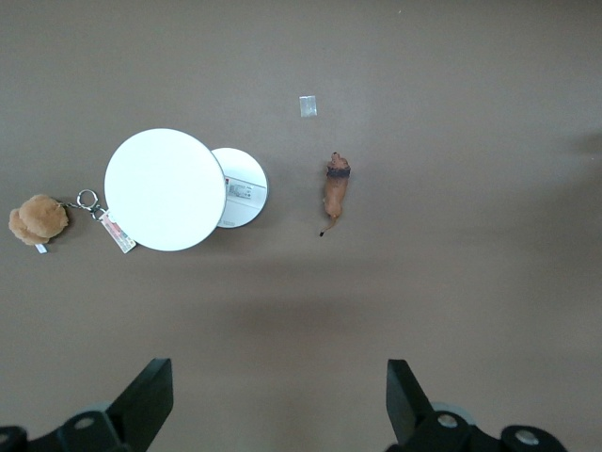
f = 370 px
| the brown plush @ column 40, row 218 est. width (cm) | 7.6 |
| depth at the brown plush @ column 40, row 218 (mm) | 532 |
